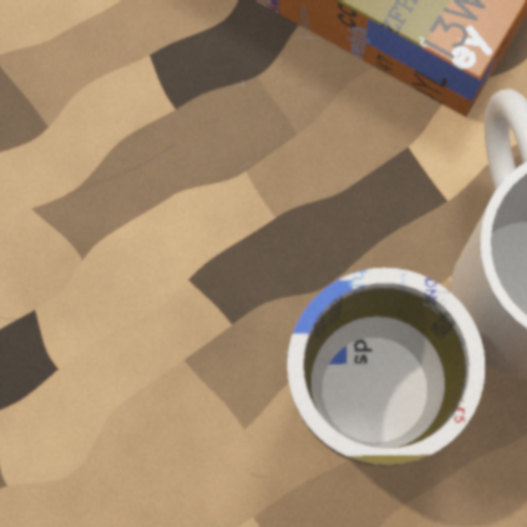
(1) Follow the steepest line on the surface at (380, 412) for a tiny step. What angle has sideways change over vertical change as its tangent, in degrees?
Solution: 90
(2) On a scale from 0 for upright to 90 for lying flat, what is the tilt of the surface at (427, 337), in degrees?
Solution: 7
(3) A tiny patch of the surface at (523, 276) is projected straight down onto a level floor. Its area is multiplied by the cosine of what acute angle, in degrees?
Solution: 0
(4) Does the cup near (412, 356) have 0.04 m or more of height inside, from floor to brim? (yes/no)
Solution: yes
